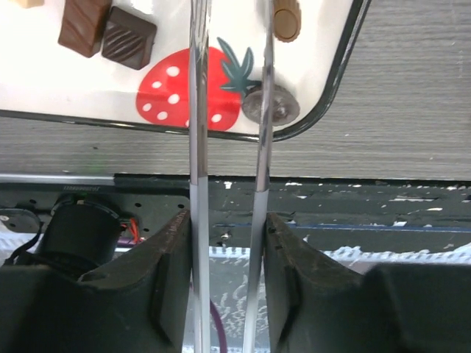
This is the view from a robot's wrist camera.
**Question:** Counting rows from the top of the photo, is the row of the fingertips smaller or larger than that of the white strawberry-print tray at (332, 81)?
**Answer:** larger

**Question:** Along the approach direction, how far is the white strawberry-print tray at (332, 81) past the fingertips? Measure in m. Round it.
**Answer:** 0.09 m

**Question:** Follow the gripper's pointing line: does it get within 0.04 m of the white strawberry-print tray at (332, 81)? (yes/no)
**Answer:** no

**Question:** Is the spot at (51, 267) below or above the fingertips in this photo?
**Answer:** below

